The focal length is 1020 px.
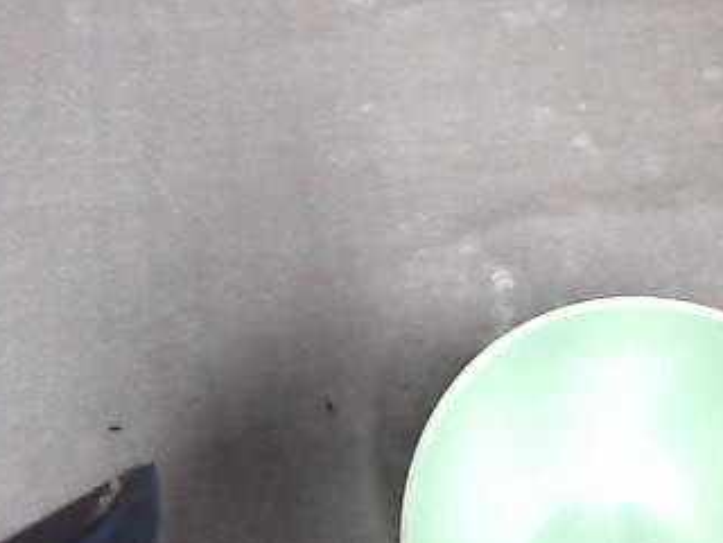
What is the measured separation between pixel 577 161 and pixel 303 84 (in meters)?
0.122

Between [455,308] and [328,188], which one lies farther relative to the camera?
[328,188]

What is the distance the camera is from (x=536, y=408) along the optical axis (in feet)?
1.092

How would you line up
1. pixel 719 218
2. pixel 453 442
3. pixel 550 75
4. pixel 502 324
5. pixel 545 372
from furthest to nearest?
1. pixel 550 75
2. pixel 719 218
3. pixel 502 324
4. pixel 545 372
5. pixel 453 442

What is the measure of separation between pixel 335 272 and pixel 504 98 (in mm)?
115

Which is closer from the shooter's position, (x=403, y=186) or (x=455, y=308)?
(x=455, y=308)

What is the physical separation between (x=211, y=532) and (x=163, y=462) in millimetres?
30

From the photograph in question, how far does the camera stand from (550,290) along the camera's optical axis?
39.9 centimetres

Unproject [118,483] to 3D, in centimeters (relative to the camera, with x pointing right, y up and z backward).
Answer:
(-2.9, -2.5, -12.7)

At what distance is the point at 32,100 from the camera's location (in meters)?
0.437

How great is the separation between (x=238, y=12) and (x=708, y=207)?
8.77 inches

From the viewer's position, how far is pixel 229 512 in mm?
353

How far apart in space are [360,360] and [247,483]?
0.198ft

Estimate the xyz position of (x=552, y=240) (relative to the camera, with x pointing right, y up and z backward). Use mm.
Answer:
(77, 12, -410)

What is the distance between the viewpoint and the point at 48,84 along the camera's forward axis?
441 mm

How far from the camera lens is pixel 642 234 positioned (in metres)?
0.413

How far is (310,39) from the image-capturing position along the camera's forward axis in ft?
1.508

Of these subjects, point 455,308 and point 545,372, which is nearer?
point 545,372

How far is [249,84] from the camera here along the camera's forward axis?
445 mm

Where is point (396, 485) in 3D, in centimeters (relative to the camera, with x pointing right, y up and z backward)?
(1.2, -7.5, -35.8)

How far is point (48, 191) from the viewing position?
1.361 ft

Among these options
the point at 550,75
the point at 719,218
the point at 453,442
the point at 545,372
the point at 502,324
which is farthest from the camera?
the point at 550,75

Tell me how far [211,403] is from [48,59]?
173 mm
